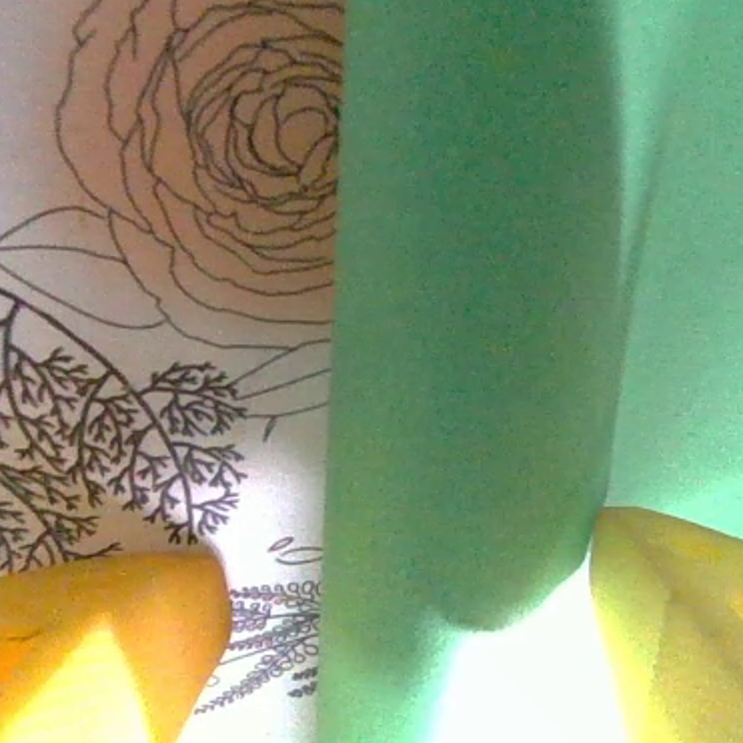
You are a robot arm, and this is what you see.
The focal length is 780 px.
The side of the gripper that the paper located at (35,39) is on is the left.
